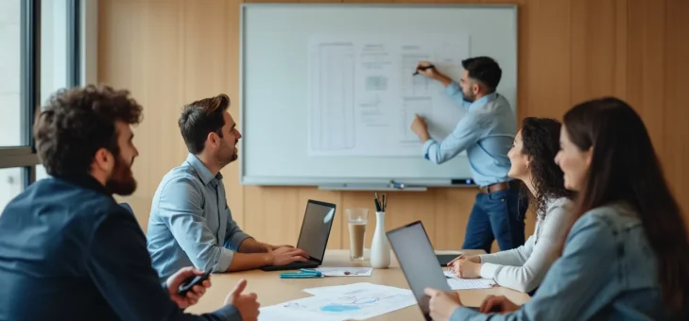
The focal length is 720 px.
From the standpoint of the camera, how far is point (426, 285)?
1.81 m

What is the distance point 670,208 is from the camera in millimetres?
1452

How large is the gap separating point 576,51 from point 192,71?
223cm

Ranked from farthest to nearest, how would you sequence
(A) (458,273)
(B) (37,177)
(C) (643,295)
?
(B) (37,177)
(A) (458,273)
(C) (643,295)

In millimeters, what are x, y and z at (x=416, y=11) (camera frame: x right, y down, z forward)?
(411, -852, 4108)

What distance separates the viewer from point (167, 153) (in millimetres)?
4265

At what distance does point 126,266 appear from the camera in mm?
1393

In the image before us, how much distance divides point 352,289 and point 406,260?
17.2 inches

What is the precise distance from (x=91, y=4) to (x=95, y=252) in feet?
10.3

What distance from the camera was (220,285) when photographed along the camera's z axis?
2218mm

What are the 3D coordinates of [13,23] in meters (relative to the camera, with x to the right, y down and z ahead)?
(-1.65, -0.69, 3.59)

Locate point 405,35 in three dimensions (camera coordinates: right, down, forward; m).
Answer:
(0.35, -0.72, 4.11)

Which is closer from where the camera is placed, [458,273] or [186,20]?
[458,273]

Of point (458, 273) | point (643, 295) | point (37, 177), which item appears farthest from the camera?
point (37, 177)

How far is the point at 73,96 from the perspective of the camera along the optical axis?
1485 mm

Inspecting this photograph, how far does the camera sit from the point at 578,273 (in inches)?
55.3

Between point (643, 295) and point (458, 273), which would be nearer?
point (643, 295)

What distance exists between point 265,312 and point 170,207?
2.40 feet

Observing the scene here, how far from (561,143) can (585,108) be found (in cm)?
11

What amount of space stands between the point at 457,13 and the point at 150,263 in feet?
9.94

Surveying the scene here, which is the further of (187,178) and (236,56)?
(236,56)

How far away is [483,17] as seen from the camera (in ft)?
13.5

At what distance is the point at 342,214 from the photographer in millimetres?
4215
